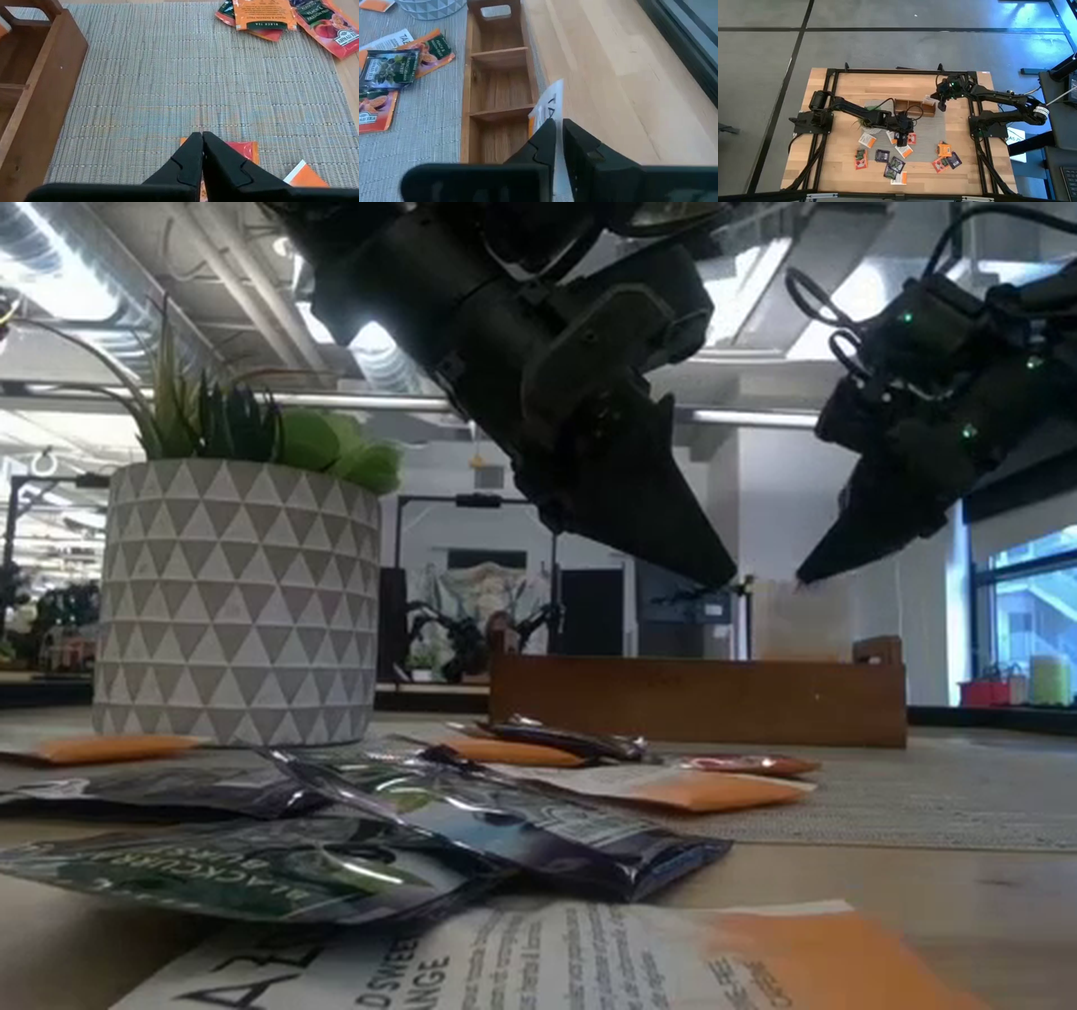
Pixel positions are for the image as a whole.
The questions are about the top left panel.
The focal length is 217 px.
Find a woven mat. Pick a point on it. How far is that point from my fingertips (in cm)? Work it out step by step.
Where the fingertips would meet: at (199, 142), depth ~ 11.0 cm
Woven mat: at (196, 69), depth ~ 22.4 cm
Ahead = object depth - fingertip depth = 22.4 - 11.0 = 11.4 cm
Right of the fingertips ~ 0.8 cm
Down from the fingertips ~ -5.5 cm
Distance = sqrt(ahead**2 + right**2 + down**2) = sqrt(11.4**2 + 0.8**2 + (-5.5)**2) = 12.7 cm
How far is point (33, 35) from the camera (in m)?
0.213
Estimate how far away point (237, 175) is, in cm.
6.5
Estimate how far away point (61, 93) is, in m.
0.192
